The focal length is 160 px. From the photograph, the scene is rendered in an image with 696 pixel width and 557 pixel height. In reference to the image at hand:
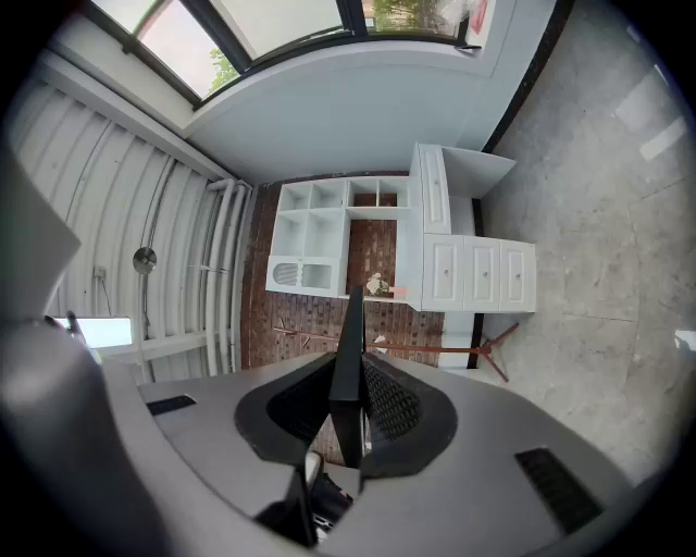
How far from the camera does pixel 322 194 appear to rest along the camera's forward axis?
1.543 meters

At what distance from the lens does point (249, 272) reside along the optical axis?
1818 mm

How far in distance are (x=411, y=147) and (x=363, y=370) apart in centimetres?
164.8

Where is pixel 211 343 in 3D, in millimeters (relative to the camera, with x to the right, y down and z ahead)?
(-1450, 715, 1363)

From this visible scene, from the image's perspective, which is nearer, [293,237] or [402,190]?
[402,190]

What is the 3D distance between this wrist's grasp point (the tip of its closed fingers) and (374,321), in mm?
1450

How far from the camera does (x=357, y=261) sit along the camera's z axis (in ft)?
5.115

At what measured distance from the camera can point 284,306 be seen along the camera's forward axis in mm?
1683

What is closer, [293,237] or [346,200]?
[346,200]

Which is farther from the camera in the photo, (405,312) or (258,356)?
(258,356)

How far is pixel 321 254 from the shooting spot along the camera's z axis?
1555mm

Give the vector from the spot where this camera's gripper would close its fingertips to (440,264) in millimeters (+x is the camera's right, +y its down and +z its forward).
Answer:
(475, -106, 678)

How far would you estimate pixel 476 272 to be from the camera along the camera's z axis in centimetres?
74.4

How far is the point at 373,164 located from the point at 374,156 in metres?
0.123

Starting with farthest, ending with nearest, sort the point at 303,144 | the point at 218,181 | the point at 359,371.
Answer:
the point at 218,181 > the point at 303,144 > the point at 359,371

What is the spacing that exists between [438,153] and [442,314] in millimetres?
1276

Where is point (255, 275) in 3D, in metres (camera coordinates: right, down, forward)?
(-1.118, 0.007, 1.795)

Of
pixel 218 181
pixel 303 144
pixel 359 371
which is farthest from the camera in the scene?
pixel 218 181

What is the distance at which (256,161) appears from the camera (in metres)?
1.445

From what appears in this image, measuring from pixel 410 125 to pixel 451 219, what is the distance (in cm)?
88.2

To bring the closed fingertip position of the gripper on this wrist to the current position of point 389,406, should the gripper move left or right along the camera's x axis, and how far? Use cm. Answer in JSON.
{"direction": "right", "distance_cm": 2.6}

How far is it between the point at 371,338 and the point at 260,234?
1716mm

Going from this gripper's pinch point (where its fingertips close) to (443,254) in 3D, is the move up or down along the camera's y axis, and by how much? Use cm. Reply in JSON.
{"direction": "up", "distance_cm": 16.3}

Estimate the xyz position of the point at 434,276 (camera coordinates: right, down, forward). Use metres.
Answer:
(0.431, 0.009, 0.787)

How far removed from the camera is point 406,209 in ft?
3.937

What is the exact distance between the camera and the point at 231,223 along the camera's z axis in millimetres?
1553

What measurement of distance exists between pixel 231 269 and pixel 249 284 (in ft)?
0.922
